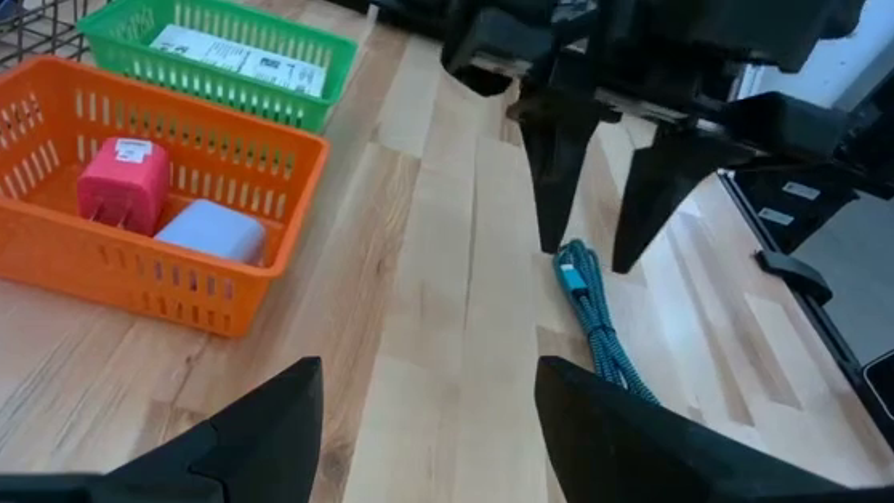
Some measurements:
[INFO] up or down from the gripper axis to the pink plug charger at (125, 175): Up.
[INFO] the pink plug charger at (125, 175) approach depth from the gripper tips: 5.9 in.
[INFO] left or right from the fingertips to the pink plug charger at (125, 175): Left.
